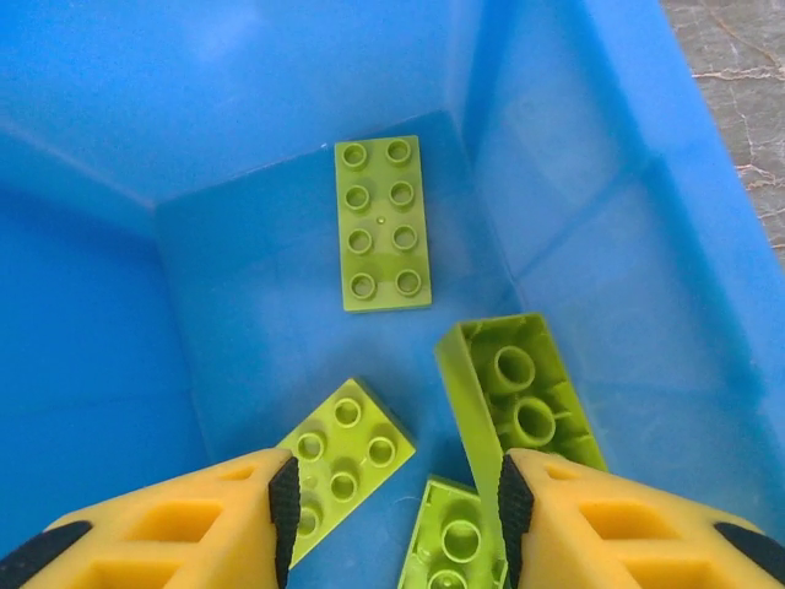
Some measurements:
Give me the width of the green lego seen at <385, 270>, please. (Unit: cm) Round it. 3 cm
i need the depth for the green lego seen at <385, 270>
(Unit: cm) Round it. 17 cm
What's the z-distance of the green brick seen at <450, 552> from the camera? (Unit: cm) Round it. 15 cm
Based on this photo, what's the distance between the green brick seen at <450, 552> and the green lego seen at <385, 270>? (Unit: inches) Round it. 4 in
